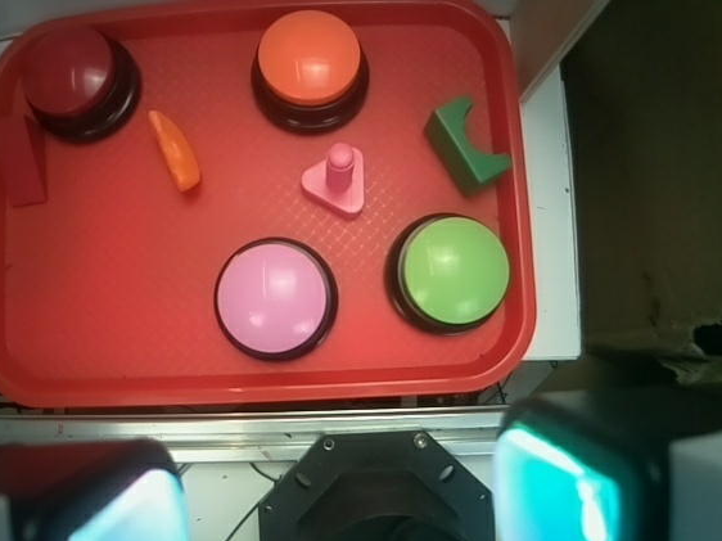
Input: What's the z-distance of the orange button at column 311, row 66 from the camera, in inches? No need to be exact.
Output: Roughly 11 in
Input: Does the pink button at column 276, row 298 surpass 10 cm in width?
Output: Nope
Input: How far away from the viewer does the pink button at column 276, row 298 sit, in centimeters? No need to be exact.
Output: Roughly 26 cm
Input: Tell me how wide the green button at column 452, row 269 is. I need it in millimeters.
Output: Roughly 76 mm
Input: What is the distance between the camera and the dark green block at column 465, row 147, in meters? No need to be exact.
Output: Roughly 0.29 m
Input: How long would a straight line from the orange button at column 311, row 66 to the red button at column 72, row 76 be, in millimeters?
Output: Roughly 164 mm
